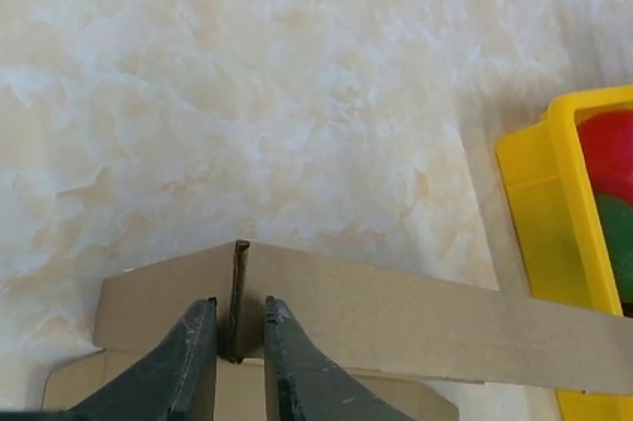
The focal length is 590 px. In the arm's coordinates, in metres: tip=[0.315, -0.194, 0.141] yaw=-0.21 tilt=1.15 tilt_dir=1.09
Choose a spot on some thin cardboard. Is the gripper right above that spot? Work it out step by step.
Thin cardboard: pixel (387, 321)
Spot straight below the gripper: (147, 327)
Gap right in the picture: about 0.046 m
Gap up in the picture: about 0.000 m
Picture right, in the arm's axes = (cos(yaw), sin(yaw)) = (cos(-0.21), sin(-0.21)) = (0.978, -0.208)
Picture up, in the arm's axes = (-sin(yaw), cos(yaw)) = (0.208, 0.978)
Move = gap right * picture right + gap up * picture up = 0.046 * (0.978, -0.208) + 0.000 * (0.208, 0.978) = (0.045, -0.010) m
Target = tip + move = (0.315, -0.194) + (0.045, -0.010) = (0.360, -0.204) m
Length of the move = sqrt(0.045^2 + (-0.010)^2) = 0.046 m
Lined up (within 0.02 m)? 0.046 >= 0.02, so no
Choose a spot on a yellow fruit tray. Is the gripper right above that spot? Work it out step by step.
Yellow fruit tray: pixel (566, 262)
Spot straight below the gripper: (147, 327)
Gap right in the picture: about 0.306 m
Gap up in the picture: about 0.052 m
Picture right, in the arm's axes = (cos(yaw), sin(yaw)) = (cos(-0.21), sin(-0.21)) = (0.978, -0.208)
Picture up, in the arm's axes = (-sin(yaw), cos(yaw)) = (0.208, 0.978)
Move = gap right * picture right + gap up * picture up = 0.306 * (0.978, -0.208) + 0.052 * (0.208, 0.978) = (0.310, -0.013) m
Target = tip + move = (0.315, -0.194) + (0.310, -0.013) = (0.625, -0.207) m
Length of the move = sqrt(0.310^2 + (-0.013)^2) = 0.310 m
Lined up (within 0.02 m)? 0.310 >= 0.02, so no
